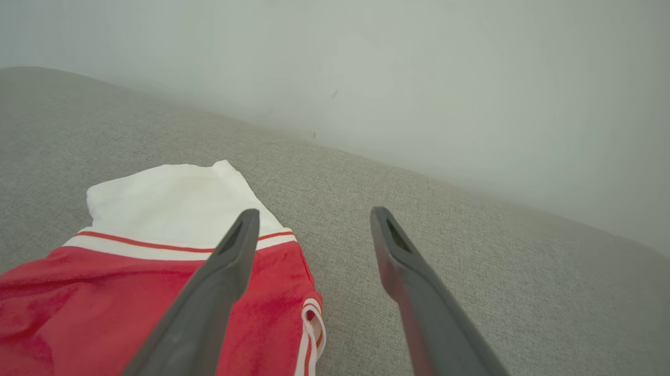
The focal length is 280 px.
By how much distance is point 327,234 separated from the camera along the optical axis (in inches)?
9.09

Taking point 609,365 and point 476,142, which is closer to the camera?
point 609,365

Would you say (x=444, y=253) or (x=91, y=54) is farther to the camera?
(x=91, y=54)

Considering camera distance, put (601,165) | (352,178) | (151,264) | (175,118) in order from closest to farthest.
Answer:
1. (151,264)
2. (352,178)
3. (175,118)
4. (601,165)

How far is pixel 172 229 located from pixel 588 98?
1.658 ft

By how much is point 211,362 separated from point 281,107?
501 mm

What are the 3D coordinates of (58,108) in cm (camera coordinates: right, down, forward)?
(-35.3, -10.3, 33.7)

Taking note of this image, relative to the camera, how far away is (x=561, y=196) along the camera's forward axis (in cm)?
45.0

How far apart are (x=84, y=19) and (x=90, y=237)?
0.617m

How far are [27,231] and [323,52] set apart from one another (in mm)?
412

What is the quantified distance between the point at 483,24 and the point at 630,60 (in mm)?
178

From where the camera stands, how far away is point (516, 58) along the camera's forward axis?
0.371 meters

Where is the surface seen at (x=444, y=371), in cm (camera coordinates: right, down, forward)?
(2.3, 3.9, 5.5)

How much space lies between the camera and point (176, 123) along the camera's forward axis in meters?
0.339

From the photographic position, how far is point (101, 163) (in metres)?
0.263

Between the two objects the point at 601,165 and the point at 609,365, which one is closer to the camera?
the point at 609,365

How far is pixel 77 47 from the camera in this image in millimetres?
586

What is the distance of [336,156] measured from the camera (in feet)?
1.084

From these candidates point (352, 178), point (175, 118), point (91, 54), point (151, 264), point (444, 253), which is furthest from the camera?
point (91, 54)

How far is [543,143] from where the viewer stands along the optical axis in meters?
0.416

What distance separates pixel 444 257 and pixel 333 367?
0.413 feet

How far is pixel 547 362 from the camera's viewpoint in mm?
172

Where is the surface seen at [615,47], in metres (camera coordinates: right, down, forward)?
(0.332, -0.168, 0.331)
